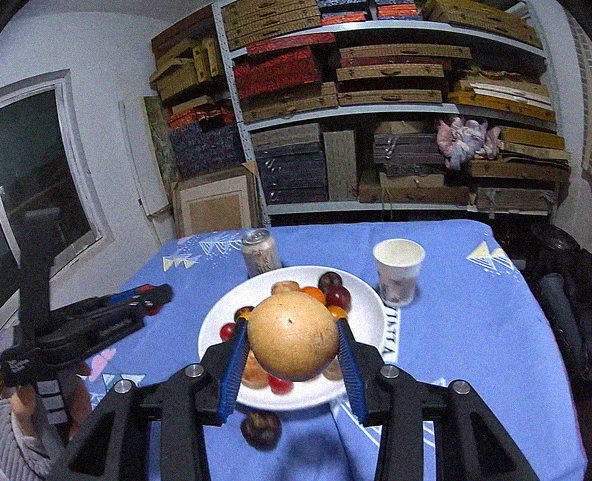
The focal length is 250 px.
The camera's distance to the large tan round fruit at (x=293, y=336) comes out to 10 cm.
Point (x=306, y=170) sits 134 cm from the camera.
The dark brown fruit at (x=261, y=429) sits 19 cm from the camera.
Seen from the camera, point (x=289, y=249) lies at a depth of 54 cm.
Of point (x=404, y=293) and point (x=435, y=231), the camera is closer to point (x=404, y=293).
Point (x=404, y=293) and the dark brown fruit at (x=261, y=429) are 26 cm apart.
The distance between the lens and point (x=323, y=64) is 111 cm.
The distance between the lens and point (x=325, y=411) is 22 cm.
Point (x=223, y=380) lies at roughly 7 cm from the camera.
